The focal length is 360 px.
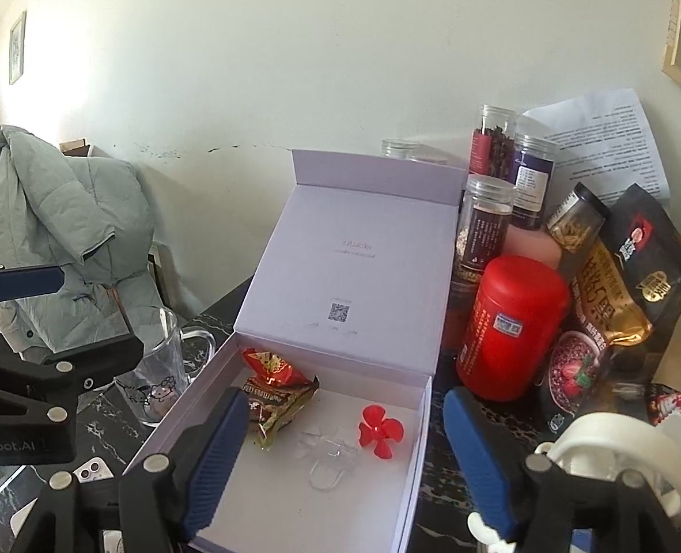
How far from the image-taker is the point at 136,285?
2.810 feet

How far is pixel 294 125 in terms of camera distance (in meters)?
0.601

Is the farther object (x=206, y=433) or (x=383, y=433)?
(x=383, y=433)

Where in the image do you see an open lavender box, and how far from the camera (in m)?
[343, 527], 0.245 m

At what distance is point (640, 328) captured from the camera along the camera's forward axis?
0.749 ft

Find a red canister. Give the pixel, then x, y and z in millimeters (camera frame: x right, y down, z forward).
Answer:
(513,326), at (174, 48, 325)

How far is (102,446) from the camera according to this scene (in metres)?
0.285

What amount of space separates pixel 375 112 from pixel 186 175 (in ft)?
1.589

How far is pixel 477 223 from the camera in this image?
1.216 feet

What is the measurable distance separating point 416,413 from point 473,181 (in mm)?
265

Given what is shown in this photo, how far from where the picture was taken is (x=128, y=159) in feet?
2.761

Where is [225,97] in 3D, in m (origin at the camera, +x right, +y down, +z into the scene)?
(-0.234, -0.369, 0.631)

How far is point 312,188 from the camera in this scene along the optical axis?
1.579 ft

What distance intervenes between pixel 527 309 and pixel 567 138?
10.58 inches

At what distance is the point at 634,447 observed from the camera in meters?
0.108

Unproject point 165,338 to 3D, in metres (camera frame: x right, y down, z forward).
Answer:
(-0.177, 0.060, 0.322)

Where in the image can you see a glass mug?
(158,360)

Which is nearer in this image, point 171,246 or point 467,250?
point 467,250

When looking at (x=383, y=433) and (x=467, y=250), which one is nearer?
(x=383, y=433)

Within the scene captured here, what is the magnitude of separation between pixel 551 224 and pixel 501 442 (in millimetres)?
409
